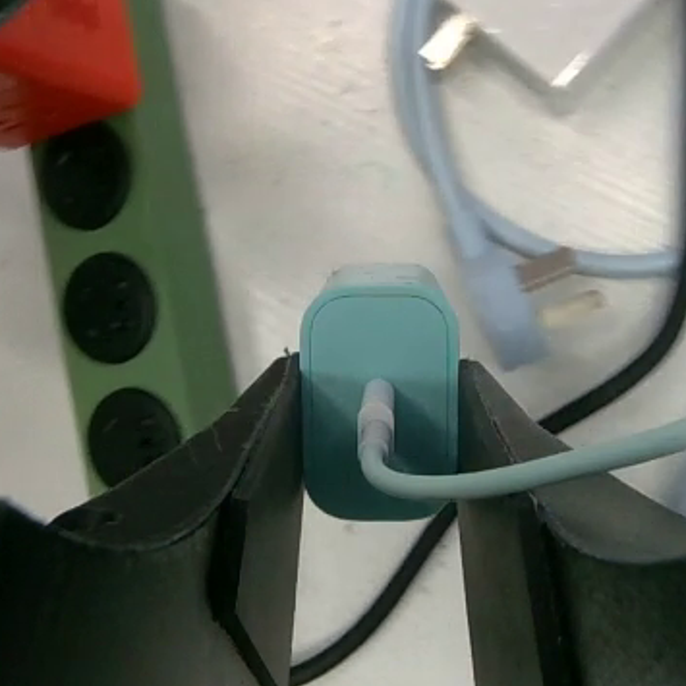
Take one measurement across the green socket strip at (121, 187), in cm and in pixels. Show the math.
Real size ≈ 5.0 cm
Edges: (42, 202), (192, 174)
Size in the image = sqrt((192 - 42)^2 + (202 - 174)^2) = 153 px
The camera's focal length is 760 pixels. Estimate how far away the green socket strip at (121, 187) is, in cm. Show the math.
Depth = focal length * real size / size in the image = 760 * 5.0 / 153 = 24.8 cm
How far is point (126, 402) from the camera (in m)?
0.243
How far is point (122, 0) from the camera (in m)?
0.240
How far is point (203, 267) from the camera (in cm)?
25.4
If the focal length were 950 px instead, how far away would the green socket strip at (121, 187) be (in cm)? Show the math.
Depth = focal length * real size / size in the image = 950 * 5.0 / 153 = 31.0 cm
